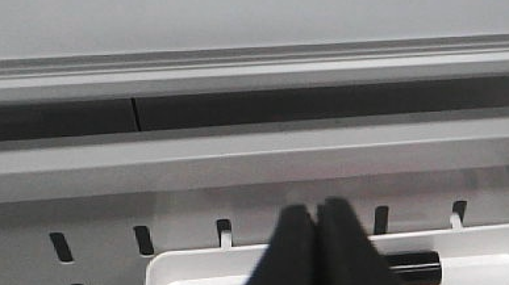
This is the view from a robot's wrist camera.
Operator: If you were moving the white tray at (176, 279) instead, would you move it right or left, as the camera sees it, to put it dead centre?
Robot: right
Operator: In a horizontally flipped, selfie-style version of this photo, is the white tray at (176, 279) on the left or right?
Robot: right
